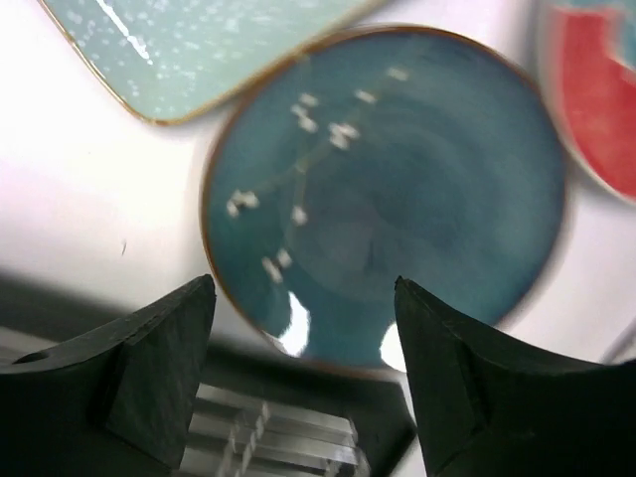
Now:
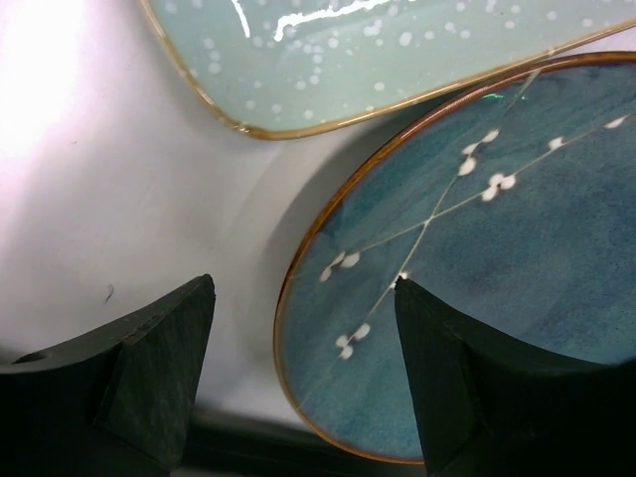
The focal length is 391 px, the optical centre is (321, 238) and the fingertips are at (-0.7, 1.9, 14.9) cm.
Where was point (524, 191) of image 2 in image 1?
[368, 136]
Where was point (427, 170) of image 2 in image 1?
[277, 129]
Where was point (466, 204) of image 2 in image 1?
[326, 152]
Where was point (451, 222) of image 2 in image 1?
[322, 168]
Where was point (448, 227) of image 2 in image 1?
[321, 172]
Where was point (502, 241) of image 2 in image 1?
[373, 180]
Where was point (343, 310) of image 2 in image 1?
[260, 239]
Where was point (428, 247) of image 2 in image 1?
[313, 190]
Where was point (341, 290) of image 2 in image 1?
[253, 225]
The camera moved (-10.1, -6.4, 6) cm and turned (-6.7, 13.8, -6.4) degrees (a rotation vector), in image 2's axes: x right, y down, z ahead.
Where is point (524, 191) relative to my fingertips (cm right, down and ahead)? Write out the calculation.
Match in image 1: (368, 136)
Lens distortion: small
Corrected for the turn = (368, 136) rotated by (6.7, -13.8, 6.4) degrees = (288, 87)
Shift in x = 288 - 524 = -236 px
Pixels from centre = 288 - 321 = -33 px
Depth = (focal length · move right - pixels from centre · move ahead) / shift = (391 · (-10.1) - (-33) · 6) / (-236) = (-3949.1 - (-198)) / (-236) = -3751.1 / (-236) = 15.9 cm
Right of the camera = (x - centre x) · depth / focal length = (524 - 321) · 15.9 / 391 = 8.3 cm
Down from the camera = (y - centre y) · depth / focal length = (191 - 238) · 15.9 / 391 = -1.9 cm
Offset = (right, down, depth) - fingertips = (8.3, -1.9, 15.9) - (-0.7, 1.9, 14.9) = (9.0, -3.8, 1.0) cm
Is that point where the fingertips would close? no
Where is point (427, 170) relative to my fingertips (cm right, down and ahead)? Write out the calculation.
Match in image 1: (277, 129)
Lens distortion: small
Corrected for the turn = (277, 129) rotated by (6.7, -13.8, 6.4) degrees = (190, 60)
Shift in x = 190 - 427 = -237 px
Pixels from centre = 190 - 321 = -131 px
Depth = (focal length · move right - pixels from centre · move ahead) / shift = (391 · (-10.1) - (-131) · 6) / (-237) = (-3949.1 - (-786)) / (-237) = -3163.1 / (-237) = 13.3 cm
Right of the camera = (x - centre x) · depth / focal length = (427 - 321) · 13.3 / 391 = 3.6 cm
Down from the camera = (y - centre y) · depth / focal length = (170 - 238) · 13.3 / 391 = -2.3 cm
Offset = (right, down, depth) - fingertips = (3.6, -2.3, 13.3) - (-0.7, 1.9, 14.9) = (4.3, -4.2, -1.6) cm
Is that point where the fingertips would close? no
